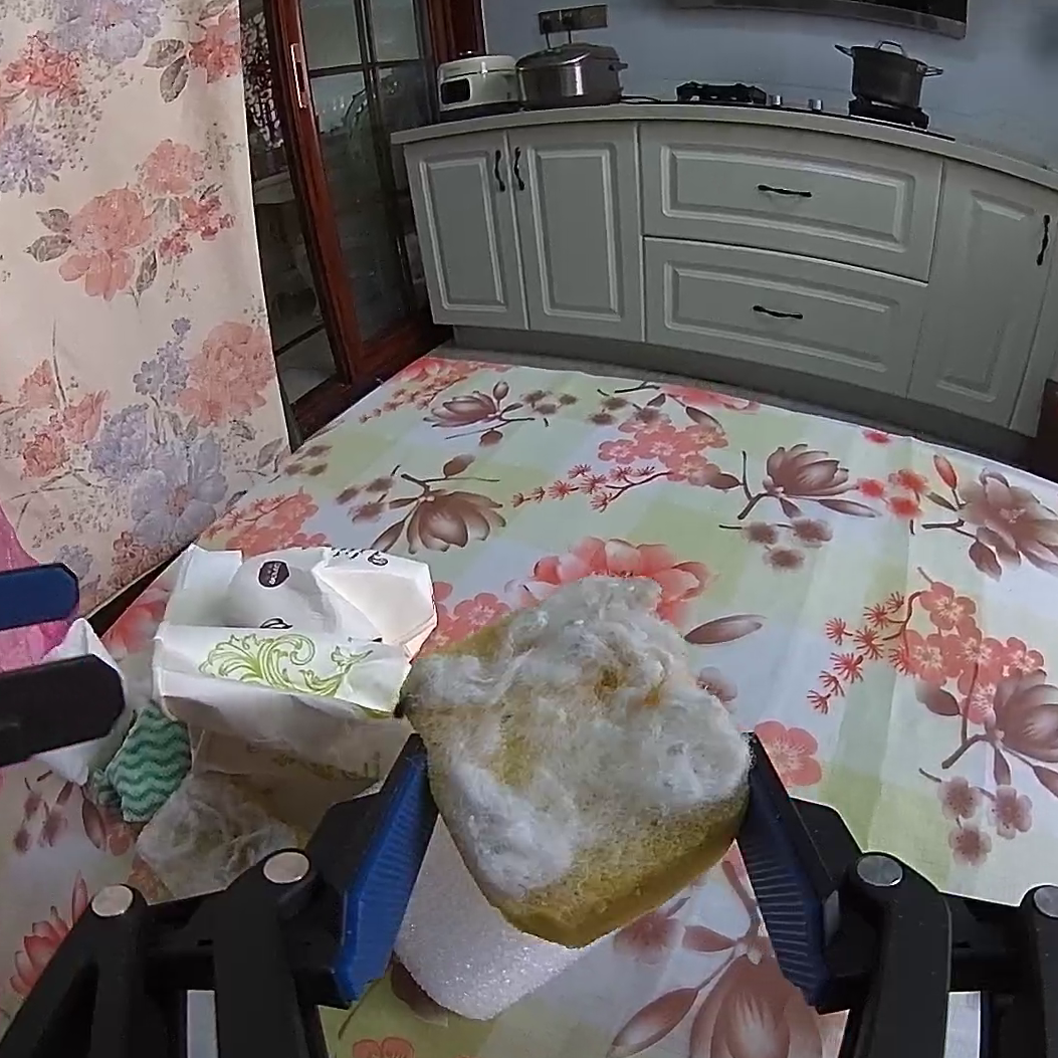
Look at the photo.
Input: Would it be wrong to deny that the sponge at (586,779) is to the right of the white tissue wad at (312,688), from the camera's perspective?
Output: yes
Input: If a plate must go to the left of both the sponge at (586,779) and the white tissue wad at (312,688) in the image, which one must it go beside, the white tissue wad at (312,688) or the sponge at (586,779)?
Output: the white tissue wad
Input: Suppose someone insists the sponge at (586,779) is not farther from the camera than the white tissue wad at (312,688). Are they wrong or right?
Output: right
